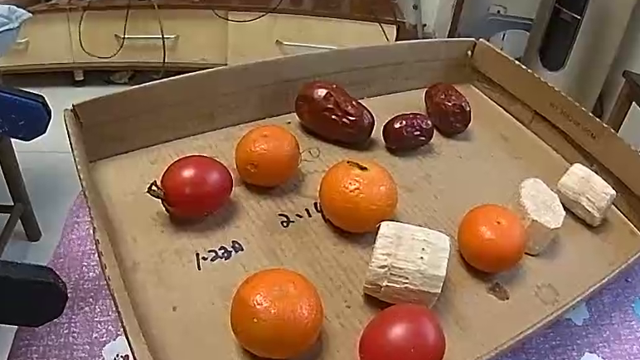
**Question:** Give your best guess for how wide the orange at (x=276, y=314) is.
**Answer:** 1.3 in

**Question:** Could you work out the distance between the orange at (x=276, y=314) and the pale cylindrical chunk at (x=409, y=258)?
**Answer:** 2.3 in

